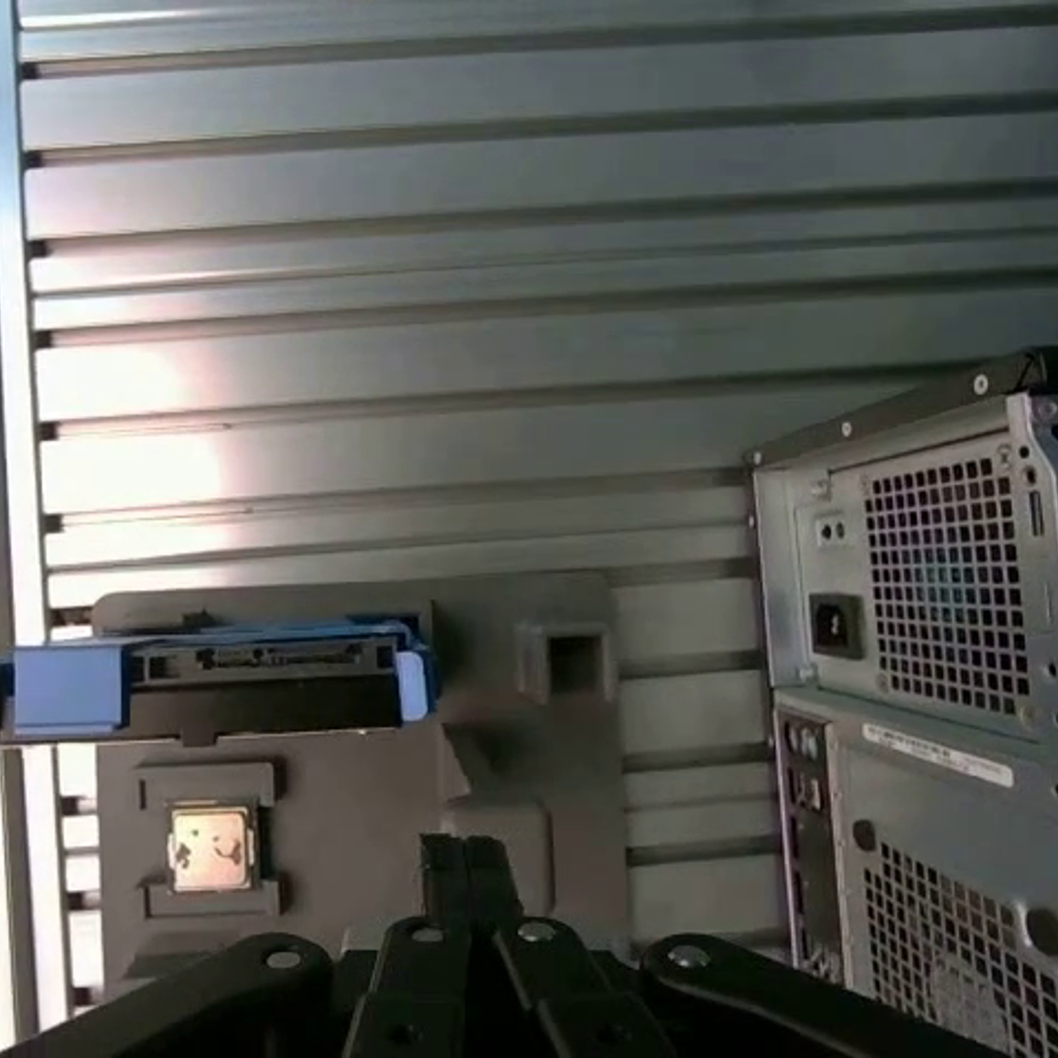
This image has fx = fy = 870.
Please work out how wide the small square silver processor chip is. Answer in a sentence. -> The small square silver processor chip is roughly 3.2 centimetres across.
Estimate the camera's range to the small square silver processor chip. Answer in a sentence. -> The estimated depth of the small square silver processor chip from the camera is 34.6 centimetres.
